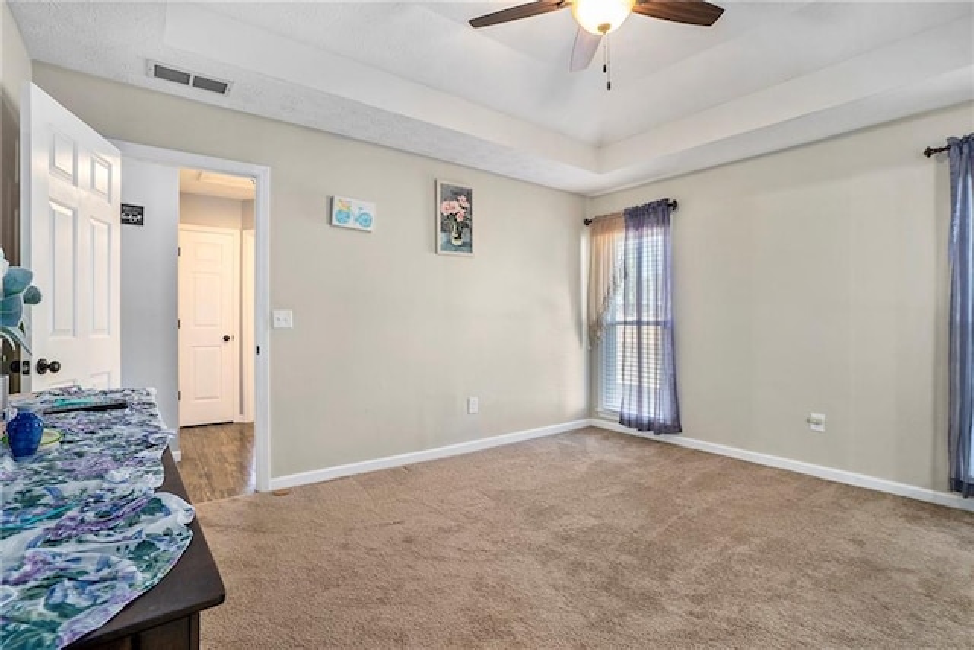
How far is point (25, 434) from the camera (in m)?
1.043
